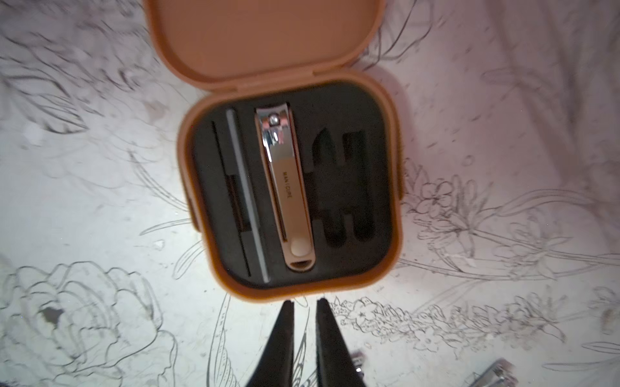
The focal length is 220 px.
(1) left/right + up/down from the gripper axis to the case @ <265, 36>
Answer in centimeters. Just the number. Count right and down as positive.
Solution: -2.1, -10.3
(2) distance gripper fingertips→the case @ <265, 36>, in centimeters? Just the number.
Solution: 12.5
